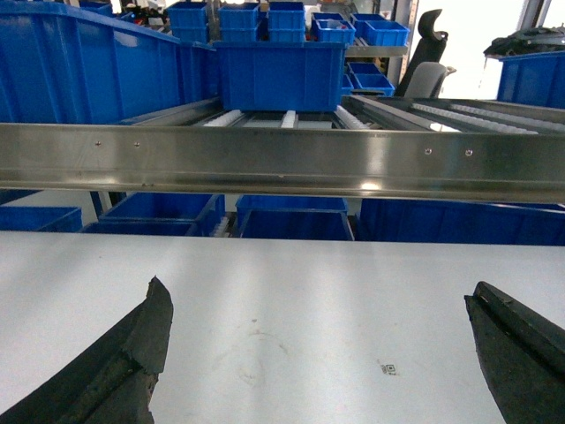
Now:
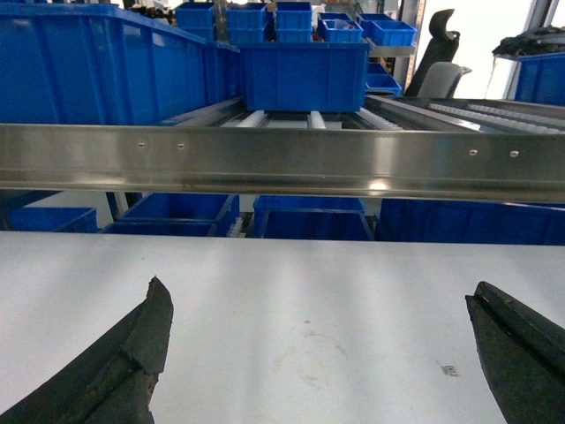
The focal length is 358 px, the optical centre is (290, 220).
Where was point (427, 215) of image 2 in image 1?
[401, 214]
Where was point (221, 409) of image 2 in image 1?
[153, 407]
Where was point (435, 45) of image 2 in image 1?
[424, 45]
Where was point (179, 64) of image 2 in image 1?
[148, 64]
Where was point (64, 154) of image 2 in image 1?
[21, 153]
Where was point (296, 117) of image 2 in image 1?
[275, 116]
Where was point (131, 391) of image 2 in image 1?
on the gripper
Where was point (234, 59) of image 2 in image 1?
[214, 58]
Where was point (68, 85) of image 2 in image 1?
[23, 84]
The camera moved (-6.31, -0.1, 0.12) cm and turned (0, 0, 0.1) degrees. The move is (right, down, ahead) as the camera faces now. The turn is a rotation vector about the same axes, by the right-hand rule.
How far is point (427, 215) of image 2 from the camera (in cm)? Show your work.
In image 1: (401, 214)
Lens distortion: small
Without the rotation = (401, 214) rotated by (0, 0, -0.1) degrees = (401, 214)
Disparity in x = 401 - 427 = -26 px
Pixels from centre = 401 - 290 = 111 px
Depth = (focal length × move right - pixels from centre × move ahead) / disparity = (358 × (-6.31) - 111 × 0.12) / (-26) = (-2258.98 - 13.32) / (-26) = -2272.3 / (-26) = 87.4 cm
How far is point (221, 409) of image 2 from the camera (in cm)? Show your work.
In image 1: (153, 407)
Lens distortion: small
Without the rotation = (153, 407) rotated by (0, 0, -0.1) degrees = (153, 407)
Disparity in x = 153 - 221 = -68 px
Pixels from centre = 153 - 290 = -137 px
Depth = (focal length × move right - pixels from centre × move ahead) / disparity = (358 × (-6.31) - (-137) × 0.12) / (-68) = (-2258.98 - (-16.44)) / (-68) = -2242.54 / (-68) = 33.0 cm
